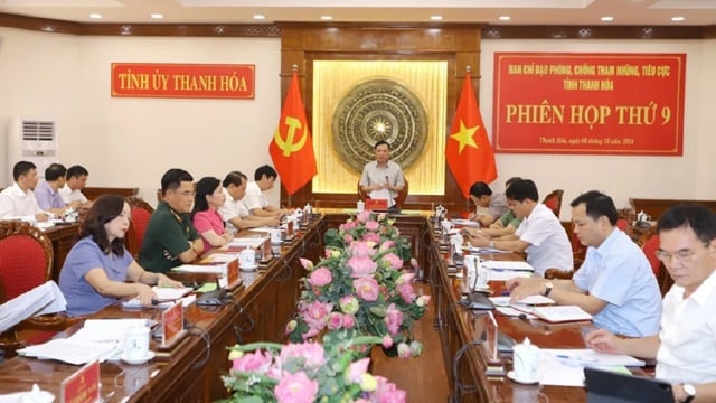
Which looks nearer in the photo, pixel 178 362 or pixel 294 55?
pixel 178 362

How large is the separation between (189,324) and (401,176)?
16.1 ft

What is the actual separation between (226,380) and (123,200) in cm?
185

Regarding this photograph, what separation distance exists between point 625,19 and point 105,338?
6.43m

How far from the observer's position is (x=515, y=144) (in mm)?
7805

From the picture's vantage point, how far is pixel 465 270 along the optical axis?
3.40 metres

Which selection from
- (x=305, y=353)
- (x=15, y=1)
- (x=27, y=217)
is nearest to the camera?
(x=305, y=353)

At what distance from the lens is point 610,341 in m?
2.13

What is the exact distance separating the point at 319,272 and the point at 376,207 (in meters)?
4.19

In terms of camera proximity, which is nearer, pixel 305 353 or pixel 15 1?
pixel 305 353

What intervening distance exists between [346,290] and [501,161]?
18.2ft

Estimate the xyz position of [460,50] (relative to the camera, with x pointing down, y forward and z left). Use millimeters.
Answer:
(-1511, 7613, -1028)

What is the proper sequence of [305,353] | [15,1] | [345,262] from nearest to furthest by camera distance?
[305,353] < [345,262] < [15,1]

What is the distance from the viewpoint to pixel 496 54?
25.3ft

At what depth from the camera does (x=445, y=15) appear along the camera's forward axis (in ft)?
23.2

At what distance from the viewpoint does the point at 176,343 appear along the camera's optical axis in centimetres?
216

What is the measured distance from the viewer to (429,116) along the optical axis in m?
7.88

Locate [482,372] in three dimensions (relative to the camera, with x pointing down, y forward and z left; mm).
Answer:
(449, 1995, -328)

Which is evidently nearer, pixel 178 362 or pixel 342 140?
pixel 178 362

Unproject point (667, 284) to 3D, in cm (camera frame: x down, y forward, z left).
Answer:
(41, 371, -151)

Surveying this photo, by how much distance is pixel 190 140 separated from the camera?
7977 mm

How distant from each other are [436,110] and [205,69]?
2451mm

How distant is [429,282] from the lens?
6340 mm
